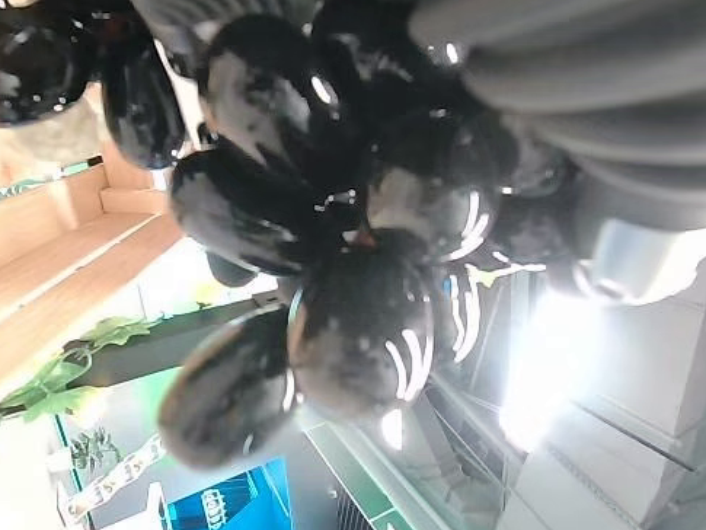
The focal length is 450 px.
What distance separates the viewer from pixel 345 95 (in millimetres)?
73

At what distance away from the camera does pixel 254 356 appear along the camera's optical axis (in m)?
0.08

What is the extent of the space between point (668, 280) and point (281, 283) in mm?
66

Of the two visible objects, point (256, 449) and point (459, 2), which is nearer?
point (459, 2)

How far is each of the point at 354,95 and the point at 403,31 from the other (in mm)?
11

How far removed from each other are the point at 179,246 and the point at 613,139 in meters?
0.52

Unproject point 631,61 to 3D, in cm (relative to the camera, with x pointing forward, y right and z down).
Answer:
(4.8, 2.8, -2.0)

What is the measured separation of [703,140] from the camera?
51mm

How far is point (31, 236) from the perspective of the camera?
49.0cm

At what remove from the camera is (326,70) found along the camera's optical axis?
0.07 metres

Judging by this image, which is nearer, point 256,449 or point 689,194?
point 689,194

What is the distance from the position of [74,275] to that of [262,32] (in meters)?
0.45

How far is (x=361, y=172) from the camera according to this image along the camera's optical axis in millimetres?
78

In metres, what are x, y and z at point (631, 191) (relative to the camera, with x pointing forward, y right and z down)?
(0.062, 0.037, -0.010)

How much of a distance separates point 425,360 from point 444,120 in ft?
0.12

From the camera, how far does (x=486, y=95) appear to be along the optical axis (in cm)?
6.2

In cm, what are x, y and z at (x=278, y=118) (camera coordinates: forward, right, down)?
(7.1, -1.1, -2.2)

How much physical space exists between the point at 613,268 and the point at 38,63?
0.351 feet

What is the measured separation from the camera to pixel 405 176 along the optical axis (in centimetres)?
7.1

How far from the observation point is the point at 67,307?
14.84 inches
